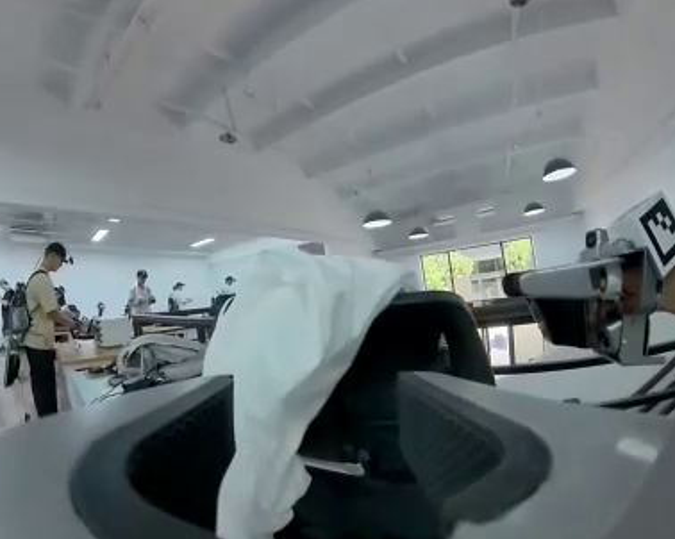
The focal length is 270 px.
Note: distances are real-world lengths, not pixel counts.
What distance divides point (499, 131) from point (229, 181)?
4653mm

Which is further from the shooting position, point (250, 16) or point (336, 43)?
point (336, 43)

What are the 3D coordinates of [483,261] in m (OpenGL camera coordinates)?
(3.642, 0.156, -6.380)

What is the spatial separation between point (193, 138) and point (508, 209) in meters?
6.827

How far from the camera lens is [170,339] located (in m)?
1.029

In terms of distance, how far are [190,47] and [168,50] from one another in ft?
0.713

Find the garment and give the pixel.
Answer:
(290,339)

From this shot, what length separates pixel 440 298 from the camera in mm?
238

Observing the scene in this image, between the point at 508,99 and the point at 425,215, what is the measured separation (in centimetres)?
358.3

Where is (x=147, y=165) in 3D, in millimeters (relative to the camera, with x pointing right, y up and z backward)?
(-2396, 1291, -2780)

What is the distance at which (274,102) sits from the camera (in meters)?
3.144

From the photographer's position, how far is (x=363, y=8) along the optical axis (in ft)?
6.122

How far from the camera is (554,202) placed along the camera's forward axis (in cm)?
549.3

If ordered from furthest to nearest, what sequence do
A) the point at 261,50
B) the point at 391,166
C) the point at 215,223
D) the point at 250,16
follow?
1. the point at 391,166
2. the point at 215,223
3. the point at 261,50
4. the point at 250,16

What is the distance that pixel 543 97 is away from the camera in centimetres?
320.1

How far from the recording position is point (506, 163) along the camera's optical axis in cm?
474.1

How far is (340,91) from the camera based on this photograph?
123.66 inches

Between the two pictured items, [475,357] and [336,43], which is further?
[336,43]
